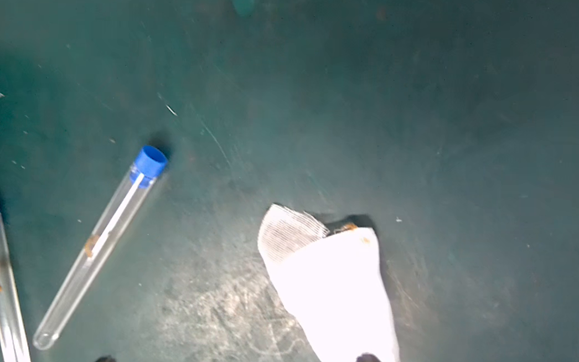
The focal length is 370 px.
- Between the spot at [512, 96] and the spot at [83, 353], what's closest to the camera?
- the spot at [512, 96]
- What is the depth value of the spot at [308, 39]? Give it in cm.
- 18.6 cm
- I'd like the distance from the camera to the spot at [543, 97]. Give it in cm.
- 17.6 cm
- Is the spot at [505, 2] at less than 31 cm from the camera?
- yep
